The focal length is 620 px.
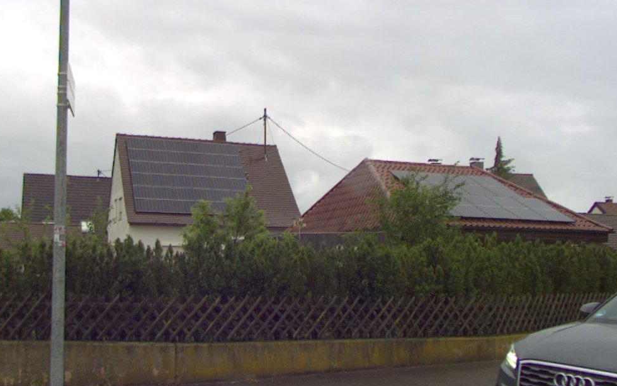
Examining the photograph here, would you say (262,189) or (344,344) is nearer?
(344,344)

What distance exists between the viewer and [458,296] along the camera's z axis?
32.9ft

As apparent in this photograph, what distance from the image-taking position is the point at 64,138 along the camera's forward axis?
7.04 metres

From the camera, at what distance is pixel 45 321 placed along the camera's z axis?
7289 millimetres

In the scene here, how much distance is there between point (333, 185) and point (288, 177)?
36.5 feet

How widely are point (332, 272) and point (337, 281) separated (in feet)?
2.01

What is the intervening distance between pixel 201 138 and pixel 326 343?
90.4 ft

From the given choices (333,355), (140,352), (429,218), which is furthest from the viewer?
(429,218)

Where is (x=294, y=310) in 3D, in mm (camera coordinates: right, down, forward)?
(-190, 1499, 8355)

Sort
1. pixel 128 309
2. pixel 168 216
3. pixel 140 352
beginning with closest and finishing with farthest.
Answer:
1. pixel 140 352
2. pixel 128 309
3. pixel 168 216

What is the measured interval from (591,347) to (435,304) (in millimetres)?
4712

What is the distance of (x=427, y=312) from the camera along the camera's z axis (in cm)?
960

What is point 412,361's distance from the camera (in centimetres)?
910

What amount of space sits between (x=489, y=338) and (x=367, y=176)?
12899 millimetres

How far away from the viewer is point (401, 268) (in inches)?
361

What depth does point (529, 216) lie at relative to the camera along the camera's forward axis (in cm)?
2095

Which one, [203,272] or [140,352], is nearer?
[140,352]

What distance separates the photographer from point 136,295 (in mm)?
7939

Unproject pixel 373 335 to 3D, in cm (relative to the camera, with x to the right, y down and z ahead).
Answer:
(90, 195, 908)

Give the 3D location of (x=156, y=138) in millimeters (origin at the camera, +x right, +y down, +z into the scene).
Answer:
(-8167, -2879, 33296)

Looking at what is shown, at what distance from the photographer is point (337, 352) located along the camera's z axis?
8527mm

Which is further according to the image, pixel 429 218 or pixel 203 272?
pixel 429 218

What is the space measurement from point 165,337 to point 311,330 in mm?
1962
